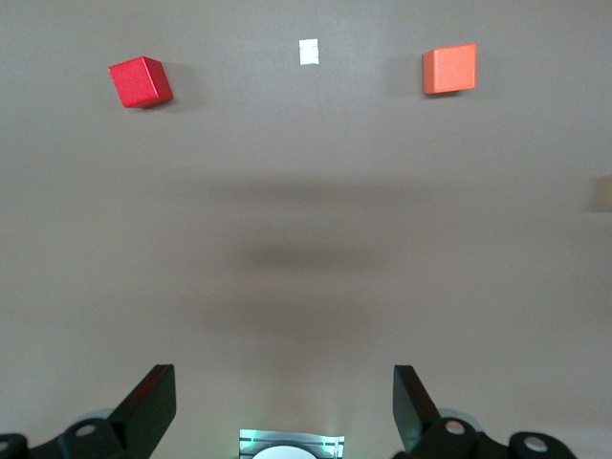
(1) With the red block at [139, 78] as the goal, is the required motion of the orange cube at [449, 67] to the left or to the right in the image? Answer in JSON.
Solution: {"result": "left"}
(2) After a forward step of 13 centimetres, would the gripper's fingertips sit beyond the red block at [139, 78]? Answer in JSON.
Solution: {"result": false}
